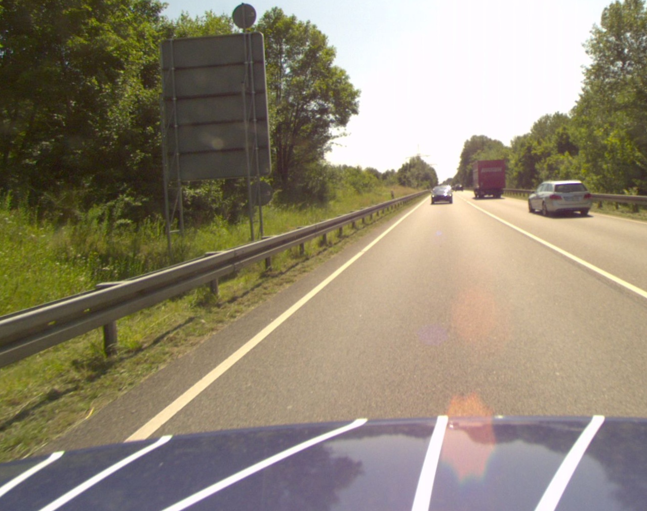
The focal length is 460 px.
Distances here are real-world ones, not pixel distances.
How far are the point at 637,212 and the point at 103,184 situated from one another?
1774cm

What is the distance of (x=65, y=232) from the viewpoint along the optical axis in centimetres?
1066

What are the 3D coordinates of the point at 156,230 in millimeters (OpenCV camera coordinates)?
(-3959, -718, 13086)

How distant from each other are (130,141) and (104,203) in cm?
319

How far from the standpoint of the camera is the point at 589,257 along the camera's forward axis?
8.74 meters

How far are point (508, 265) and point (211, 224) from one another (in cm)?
985

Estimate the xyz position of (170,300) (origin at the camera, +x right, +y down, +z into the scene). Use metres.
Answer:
(-1.51, 0.43, 5.59)

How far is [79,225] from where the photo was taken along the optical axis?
1172 cm

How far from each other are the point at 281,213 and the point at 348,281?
12.7m

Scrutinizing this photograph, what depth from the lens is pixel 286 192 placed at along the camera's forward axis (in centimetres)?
2457

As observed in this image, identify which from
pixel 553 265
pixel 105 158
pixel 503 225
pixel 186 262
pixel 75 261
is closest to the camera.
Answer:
pixel 553 265

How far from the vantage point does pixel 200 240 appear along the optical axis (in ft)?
45.3

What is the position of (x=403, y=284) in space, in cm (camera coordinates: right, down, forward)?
(138, 50, 778)

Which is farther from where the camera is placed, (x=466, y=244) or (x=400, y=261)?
(x=466, y=244)

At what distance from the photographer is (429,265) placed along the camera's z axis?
30.6 ft

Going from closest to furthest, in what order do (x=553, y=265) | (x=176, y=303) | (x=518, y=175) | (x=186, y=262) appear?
(x=176, y=303) < (x=553, y=265) < (x=186, y=262) < (x=518, y=175)

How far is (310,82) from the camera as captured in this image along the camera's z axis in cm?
2665

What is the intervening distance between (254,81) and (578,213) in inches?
455

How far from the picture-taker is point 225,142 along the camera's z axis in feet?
38.0

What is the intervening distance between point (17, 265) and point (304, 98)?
58.0 ft

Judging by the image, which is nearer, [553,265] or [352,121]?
[553,265]

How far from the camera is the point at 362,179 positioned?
137ft

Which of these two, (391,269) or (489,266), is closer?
(489,266)
